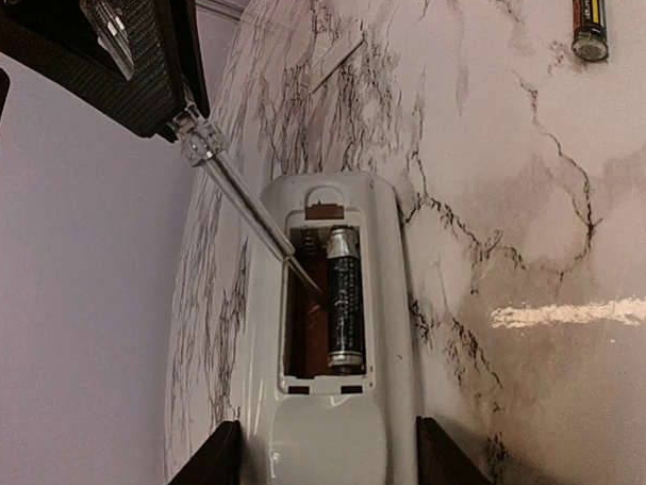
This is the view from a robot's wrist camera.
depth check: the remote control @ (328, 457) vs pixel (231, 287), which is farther pixel (231, 287)
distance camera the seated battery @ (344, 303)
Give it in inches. 4 in
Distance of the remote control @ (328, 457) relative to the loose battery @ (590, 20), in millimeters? 128 mm
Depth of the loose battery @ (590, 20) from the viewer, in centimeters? 6 cm
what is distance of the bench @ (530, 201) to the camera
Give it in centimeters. 8 cm
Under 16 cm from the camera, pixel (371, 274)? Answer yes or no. yes
